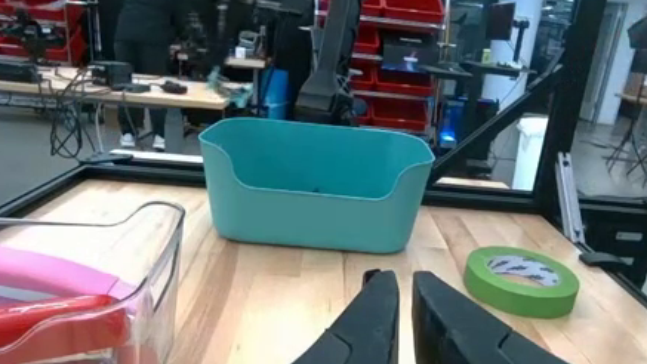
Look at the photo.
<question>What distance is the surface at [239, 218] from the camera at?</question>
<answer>Estimated at 55.9 centimetres.</answer>
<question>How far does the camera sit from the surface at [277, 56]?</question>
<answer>423.7 centimetres, roughly.</answer>
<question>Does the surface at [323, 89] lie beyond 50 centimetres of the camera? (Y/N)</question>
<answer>Y</answer>
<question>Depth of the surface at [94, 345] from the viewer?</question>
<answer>The camera is 29.2 centimetres from the surface at [94, 345].</answer>
